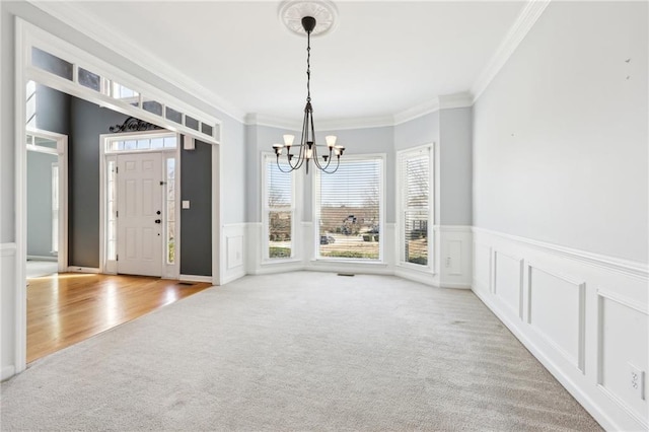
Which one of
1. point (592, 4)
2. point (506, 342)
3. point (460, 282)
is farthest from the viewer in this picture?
point (460, 282)

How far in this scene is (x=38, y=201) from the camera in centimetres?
718

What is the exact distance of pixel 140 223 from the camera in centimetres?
561

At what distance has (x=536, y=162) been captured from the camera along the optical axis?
2.53 meters

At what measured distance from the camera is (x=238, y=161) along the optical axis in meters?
5.41

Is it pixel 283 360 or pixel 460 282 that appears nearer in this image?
pixel 283 360

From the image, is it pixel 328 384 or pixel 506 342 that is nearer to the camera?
pixel 328 384

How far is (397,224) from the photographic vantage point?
5.54 m

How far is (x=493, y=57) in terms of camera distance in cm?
342

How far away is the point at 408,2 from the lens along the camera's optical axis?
2.53 meters

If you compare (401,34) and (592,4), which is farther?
(401,34)

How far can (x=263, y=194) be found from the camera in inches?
223

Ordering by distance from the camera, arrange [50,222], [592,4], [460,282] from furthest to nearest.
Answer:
[50,222], [460,282], [592,4]

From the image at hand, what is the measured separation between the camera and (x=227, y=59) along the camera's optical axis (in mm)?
3504

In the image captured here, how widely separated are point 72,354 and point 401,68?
13.8 ft

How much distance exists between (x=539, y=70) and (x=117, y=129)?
6.26 metres

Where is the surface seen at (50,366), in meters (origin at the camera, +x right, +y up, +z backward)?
(-2.00, -1.10, -2.34)

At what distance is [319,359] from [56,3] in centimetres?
343

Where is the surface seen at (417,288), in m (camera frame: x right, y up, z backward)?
(1.35, -1.06, -4.68)

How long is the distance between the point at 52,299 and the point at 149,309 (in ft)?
4.88

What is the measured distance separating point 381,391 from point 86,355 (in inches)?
90.5

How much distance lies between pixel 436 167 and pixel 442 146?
12.6 inches

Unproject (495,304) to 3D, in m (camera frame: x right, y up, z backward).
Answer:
(1.89, -0.98, -3.54)
